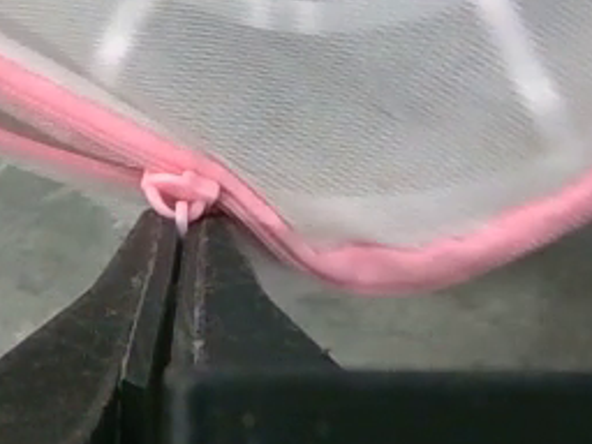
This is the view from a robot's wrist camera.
What is the depth value of the point at 385,345?
The distance from the camera to the point at 385,345 comes out to 9.3 in.
Give me the range from the camera to the point at 470,93.
The range from the camera to the point at 470,93 is 5.2 in.
Could you estimate how far the point at 204,324 is from the camera?
Relative to the camera, the point at 204,324 sits at a depth of 3.9 in.
